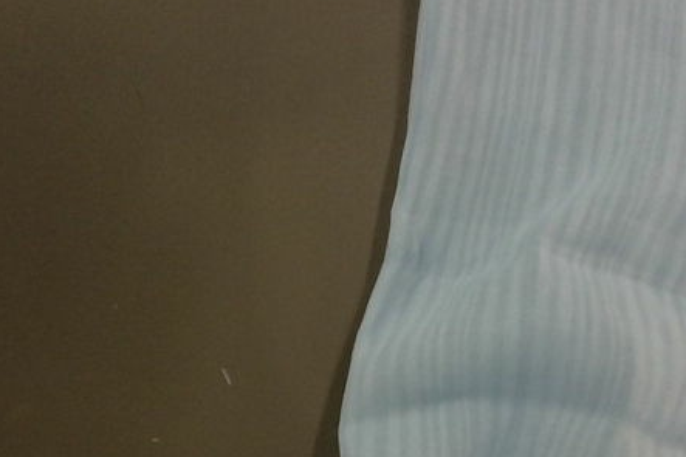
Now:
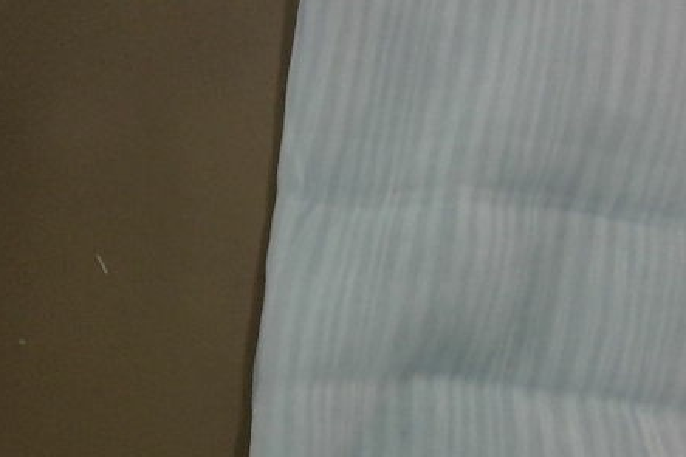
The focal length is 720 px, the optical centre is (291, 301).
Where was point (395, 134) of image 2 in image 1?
[497, 218]
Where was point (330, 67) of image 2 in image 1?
[441, 160]
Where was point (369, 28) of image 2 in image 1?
[475, 128]
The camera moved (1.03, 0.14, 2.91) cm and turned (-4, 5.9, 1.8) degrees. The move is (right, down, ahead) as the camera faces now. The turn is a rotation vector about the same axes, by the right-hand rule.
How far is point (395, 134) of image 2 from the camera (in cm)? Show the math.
Match in image 1: (497, 218)
Lens distortion: small
With the camera's turn undone = (497, 218) rotated by (4, -5.9, -1.8) degrees = (417, 164)
Shift in y = 164 - 134 = 30 px
Pixels from centre = 164 - 301 = -137 px
Depth = (focal length * move down - pixels from centre * move ahead) / shift = (720 * 0.14 - (-137) * 2.91) / 30 = (100.8 - (-398.67)) / 30 = 499.47 / 30 = 16.6 cm
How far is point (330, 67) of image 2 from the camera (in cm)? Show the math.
Match in image 1: (441, 160)
Lens distortion: small
With the camera's turn undone = (441, 160) rotated by (4, -5.9, -1.8) degrees = (362, 106)
Shift in y = 106 - 67 = 39 px
Pixels from centre = 106 - 301 = -195 px
Depth = (focal length * move down - pixels from centre * move ahead) / shift = (720 * 0.14 - (-195) * 2.91) / 39 = (100.8 - (-567.45)) / 39 = 668.25 / 39 = 17.1 cm
